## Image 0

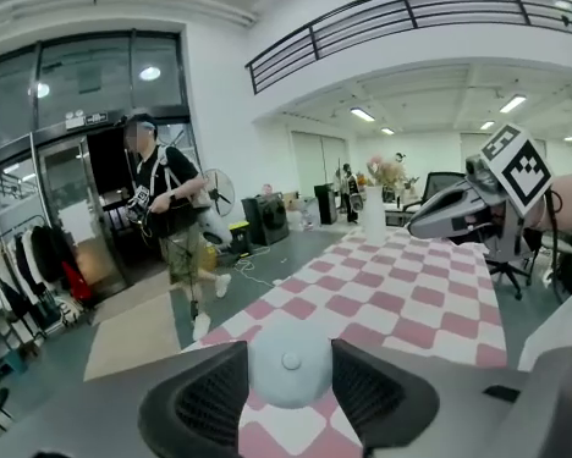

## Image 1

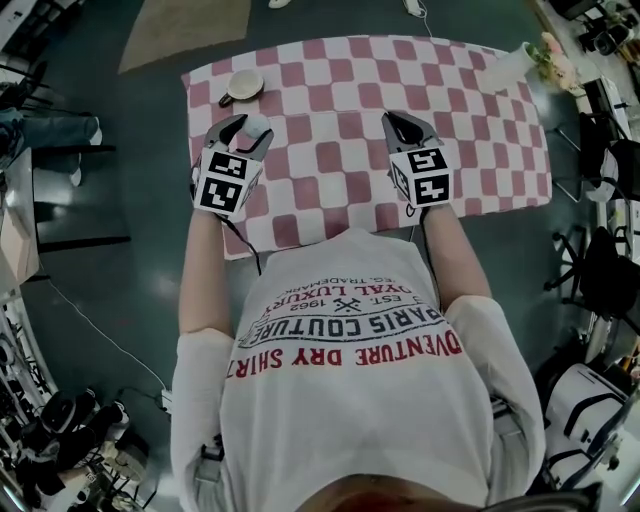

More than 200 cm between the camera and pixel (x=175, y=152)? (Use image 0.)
No
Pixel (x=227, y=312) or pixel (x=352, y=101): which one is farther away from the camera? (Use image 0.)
Pixel (x=352, y=101)
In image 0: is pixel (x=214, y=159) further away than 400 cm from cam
No
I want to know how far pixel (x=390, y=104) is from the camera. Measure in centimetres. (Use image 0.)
Approximately 358 cm
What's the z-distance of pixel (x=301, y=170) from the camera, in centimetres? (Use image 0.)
Approximately 492 cm
